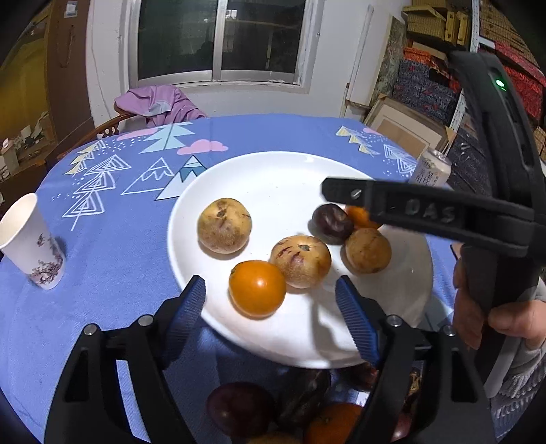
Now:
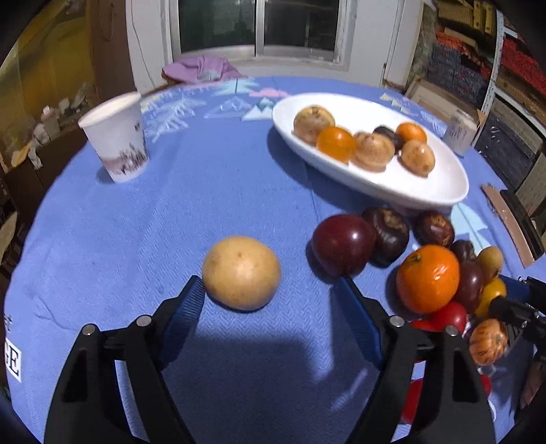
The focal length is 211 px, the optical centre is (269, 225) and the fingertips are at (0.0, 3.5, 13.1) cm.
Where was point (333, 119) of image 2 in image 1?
[250, 220]
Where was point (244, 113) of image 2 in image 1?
[165, 185]
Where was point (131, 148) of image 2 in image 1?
[42, 264]
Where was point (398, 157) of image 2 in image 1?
[342, 252]
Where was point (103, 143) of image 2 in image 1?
[17, 262]
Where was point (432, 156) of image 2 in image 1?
[387, 253]
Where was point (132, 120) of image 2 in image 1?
[34, 239]
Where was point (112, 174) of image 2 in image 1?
[35, 281]
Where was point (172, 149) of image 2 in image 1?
[87, 243]
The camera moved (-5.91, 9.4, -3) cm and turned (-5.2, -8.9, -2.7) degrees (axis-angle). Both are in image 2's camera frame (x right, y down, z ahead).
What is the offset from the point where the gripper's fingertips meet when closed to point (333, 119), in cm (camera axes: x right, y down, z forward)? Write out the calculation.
Same point in image 1: (250, 220)
Lens distortion: too large to triangulate
Depth ≈ 19.9 cm
Right of the camera ≈ 6.9 cm
Down from the camera ≈ -11.4 cm
From the fingertips = (right, down, depth) − fingertips = (6.9, -11.4, 19.9) − (0.0, 3.5, 13.1) = (6.9, -14.9, 6.8) cm
Between the fingers? no
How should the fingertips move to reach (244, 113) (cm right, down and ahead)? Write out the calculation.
Same point in image 1: (165, 185)
Lens distortion: too large to triangulate
Depth ≈ 29.2 cm
Right of the camera ≈ -3.9 cm
Down from the camera ≈ -17.4 cm
From the fingertips = (right, down, depth) − fingertips = (-3.9, -17.4, 29.2) − (0.0, 3.5, 13.1) = (-3.9, -20.9, 16.1) cm
Between the fingers? no
